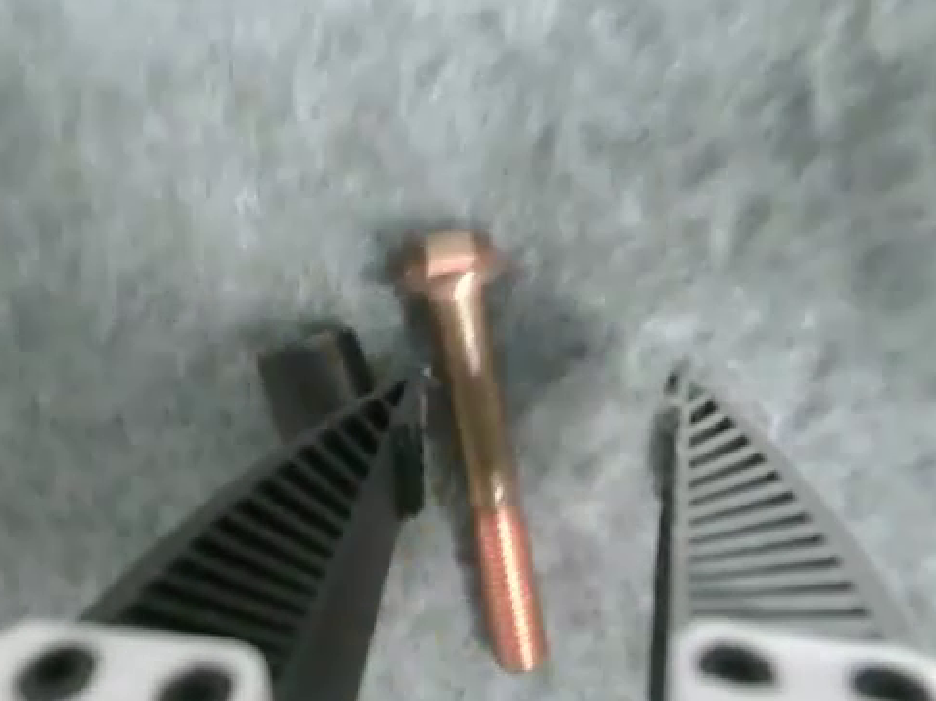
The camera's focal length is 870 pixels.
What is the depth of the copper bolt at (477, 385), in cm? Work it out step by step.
Physical size ≈ 7.0 cm
Edges: (439, 231), (543, 649)
Size in the image = √((543 − 439)² + (649 − 231)²) = 431 px
Distance from the camera = focal length × physical size ÷ size in the image = 870 × 7.0 ÷ 431 = 14.1 cm
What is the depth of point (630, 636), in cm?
14.2
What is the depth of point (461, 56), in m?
0.153
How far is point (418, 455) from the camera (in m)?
0.121
